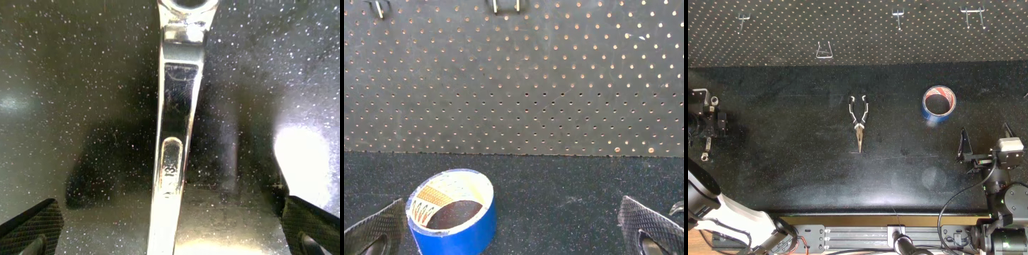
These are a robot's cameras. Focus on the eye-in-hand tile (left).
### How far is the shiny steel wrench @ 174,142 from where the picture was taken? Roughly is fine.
9 cm

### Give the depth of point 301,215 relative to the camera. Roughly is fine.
8 cm

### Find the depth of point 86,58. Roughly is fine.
9 cm

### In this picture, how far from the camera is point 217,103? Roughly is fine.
9 cm

